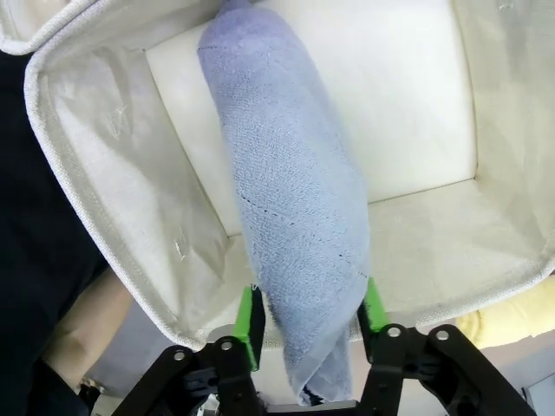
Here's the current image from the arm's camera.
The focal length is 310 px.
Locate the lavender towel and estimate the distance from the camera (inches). [295, 199], 4.8 inches
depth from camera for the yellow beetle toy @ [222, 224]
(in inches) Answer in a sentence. I can't find the yellow beetle toy in this picture.
